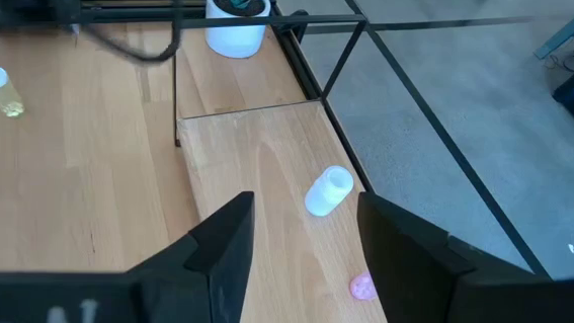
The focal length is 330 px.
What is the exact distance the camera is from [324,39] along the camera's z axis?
2.036 m

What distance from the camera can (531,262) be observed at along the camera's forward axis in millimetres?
1596

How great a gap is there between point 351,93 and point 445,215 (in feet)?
2.610

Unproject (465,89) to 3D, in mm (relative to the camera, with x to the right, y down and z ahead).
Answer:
(1167, -473, 2175)

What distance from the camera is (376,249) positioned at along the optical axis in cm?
9.1

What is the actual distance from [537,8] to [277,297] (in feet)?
12.749

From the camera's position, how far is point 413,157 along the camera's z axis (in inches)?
68.18

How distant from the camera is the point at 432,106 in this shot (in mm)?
1990

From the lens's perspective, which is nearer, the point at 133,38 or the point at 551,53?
the point at 133,38

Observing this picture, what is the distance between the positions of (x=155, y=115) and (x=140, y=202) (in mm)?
126

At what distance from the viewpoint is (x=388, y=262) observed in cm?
8.4

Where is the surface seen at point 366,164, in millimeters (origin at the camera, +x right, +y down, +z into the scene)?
(389, 14, 1617)

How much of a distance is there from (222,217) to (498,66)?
290.2 cm

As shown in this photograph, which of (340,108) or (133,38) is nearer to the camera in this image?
(133,38)

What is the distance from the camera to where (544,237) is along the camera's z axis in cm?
171.0

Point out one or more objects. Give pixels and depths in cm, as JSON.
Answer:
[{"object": "shelf", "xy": [254, 178], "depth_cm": 36.7}]

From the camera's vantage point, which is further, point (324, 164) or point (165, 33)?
point (165, 33)

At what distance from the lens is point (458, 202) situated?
5.452 ft
